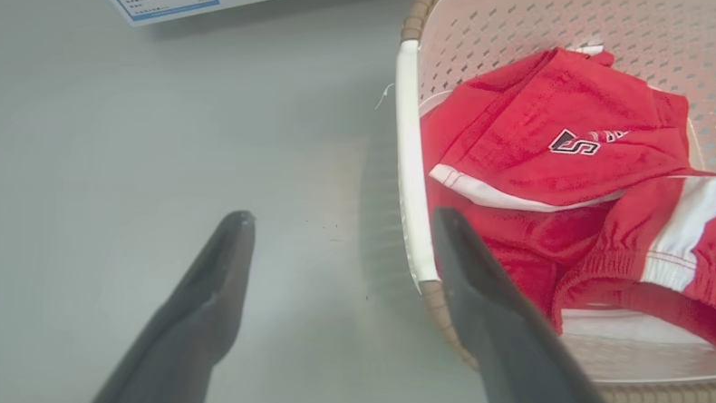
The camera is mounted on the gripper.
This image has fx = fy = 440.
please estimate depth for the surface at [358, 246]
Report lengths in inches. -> About 13.9 inches
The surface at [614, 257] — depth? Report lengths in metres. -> About 0.255 metres
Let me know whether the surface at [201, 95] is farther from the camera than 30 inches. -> No
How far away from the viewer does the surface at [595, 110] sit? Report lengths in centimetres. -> About 29.7 centimetres
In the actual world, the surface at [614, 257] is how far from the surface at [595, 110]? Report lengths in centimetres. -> About 10.4 centimetres
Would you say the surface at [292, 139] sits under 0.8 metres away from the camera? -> Yes
